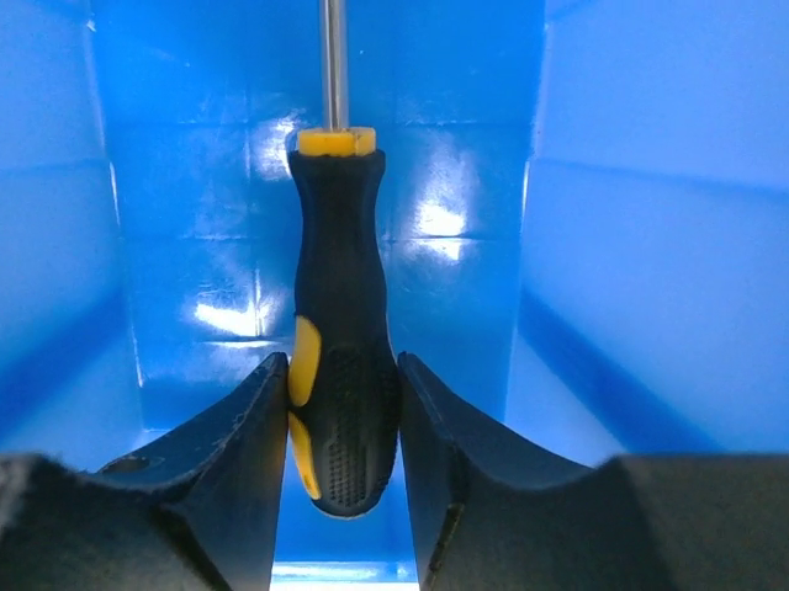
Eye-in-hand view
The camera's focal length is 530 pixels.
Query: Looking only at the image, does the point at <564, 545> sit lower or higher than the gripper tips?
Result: In the image, the point at <564, 545> appears lower than the gripper tips.
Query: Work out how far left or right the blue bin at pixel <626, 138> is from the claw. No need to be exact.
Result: From here, 6 centimeters to the right.
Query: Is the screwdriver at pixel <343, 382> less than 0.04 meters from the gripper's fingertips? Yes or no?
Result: yes
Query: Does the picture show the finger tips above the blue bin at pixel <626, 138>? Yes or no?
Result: No.
